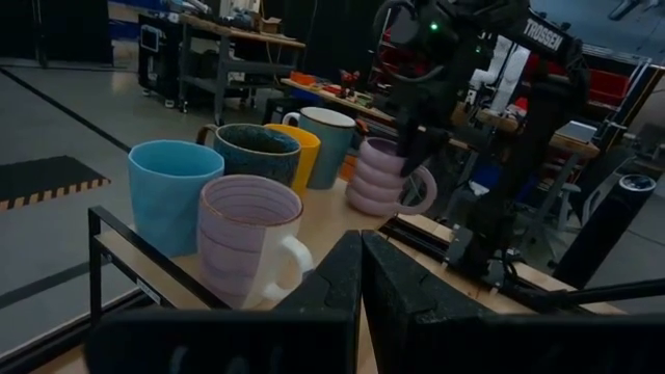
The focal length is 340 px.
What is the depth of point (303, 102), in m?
3.323
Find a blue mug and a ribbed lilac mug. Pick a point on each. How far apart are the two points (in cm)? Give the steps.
Blue mug: pixel (174, 165), depth ≈ 35.8 cm
Ribbed lilac mug: pixel (250, 208), depth ≈ 32.3 cm
Difference across the image ≈ 10.1 cm
Depth difference = 35.8 - 32.3 = 3.5 cm
Distance = sqrt(difference across the image^2 + depth difference^2) = sqrt(10.1^2 + 3.5^2) = 10.7 cm
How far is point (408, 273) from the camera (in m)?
0.074
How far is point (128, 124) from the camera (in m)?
3.187
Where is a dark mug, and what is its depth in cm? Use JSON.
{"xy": [262, 160], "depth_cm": 35.8}
